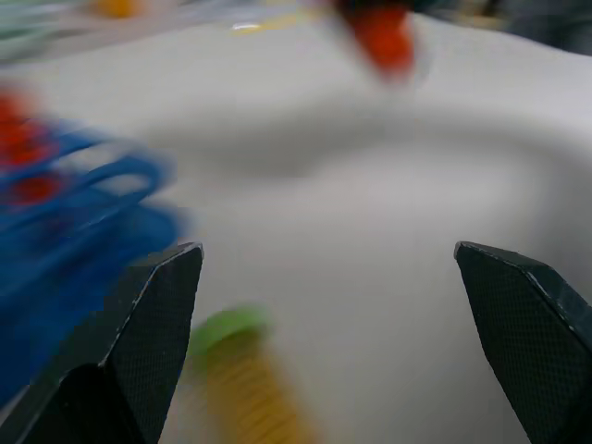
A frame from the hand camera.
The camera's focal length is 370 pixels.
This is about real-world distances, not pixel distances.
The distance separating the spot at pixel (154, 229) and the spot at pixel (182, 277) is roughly 12 centimeters.
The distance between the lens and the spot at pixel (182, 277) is 9 centimeters.
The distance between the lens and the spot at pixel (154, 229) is 20 centimeters.
